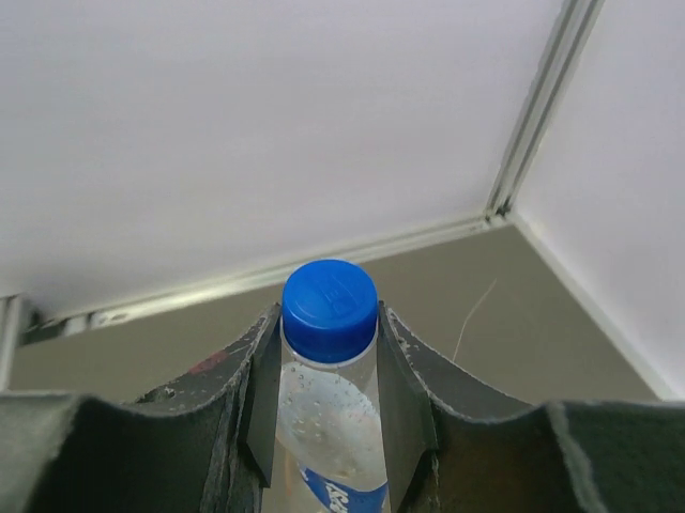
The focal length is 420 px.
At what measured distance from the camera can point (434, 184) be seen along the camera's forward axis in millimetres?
646

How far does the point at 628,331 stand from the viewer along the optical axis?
53.5 cm

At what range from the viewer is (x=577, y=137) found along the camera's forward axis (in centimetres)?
55.1

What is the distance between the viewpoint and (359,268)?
0.14 m

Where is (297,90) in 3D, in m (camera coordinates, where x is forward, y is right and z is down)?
(0.460, -0.050, -0.187)

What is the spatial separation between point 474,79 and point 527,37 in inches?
2.94

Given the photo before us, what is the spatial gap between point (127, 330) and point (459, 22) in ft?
1.74

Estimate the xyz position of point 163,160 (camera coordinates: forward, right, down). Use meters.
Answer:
(0.469, -0.201, -0.112)

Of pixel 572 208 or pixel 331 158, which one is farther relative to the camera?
pixel 572 208

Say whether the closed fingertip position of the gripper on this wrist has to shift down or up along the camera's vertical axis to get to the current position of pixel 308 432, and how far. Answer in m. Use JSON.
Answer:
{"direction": "down", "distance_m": 0.045}

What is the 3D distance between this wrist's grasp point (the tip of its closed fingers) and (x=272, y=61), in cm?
36.4

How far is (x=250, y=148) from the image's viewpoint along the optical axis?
49.5 centimetres

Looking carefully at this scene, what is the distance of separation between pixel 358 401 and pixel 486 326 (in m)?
0.43

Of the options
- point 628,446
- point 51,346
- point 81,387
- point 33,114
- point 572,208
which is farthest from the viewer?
point 572,208

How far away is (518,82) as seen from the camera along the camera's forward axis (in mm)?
550

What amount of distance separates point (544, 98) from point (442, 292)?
0.29 metres

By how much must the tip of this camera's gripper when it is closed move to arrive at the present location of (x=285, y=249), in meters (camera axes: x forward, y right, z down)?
(0.494, -0.084, -0.036)

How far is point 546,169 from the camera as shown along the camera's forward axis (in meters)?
0.61

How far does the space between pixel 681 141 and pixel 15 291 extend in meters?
0.80

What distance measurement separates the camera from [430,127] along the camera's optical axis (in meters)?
0.56

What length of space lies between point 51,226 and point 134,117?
17.7cm

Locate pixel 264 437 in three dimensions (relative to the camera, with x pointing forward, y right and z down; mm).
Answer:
(103, -19, 44)

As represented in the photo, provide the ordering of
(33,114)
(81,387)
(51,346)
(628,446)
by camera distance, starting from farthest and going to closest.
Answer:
1. (51,346)
2. (81,387)
3. (33,114)
4. (628,446)

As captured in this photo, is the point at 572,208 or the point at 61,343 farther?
the point at 572,208

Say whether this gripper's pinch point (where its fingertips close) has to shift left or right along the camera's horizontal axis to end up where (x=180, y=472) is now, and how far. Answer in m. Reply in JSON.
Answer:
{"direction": "left", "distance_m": 0.017}

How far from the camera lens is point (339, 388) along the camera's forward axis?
0.467 ft

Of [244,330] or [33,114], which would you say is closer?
[33,114]
